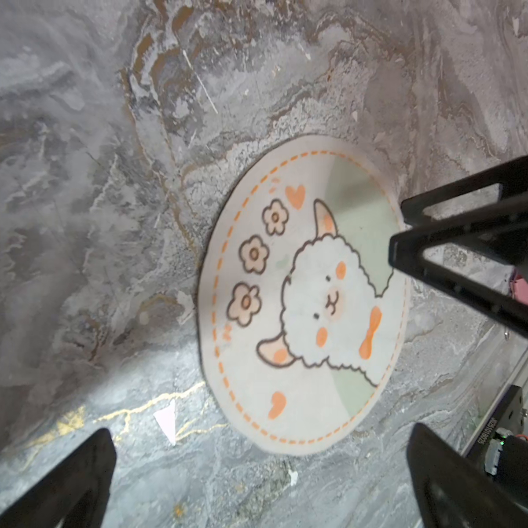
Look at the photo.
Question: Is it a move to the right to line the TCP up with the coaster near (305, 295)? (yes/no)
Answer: Yes.

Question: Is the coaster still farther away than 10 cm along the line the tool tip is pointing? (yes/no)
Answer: No.

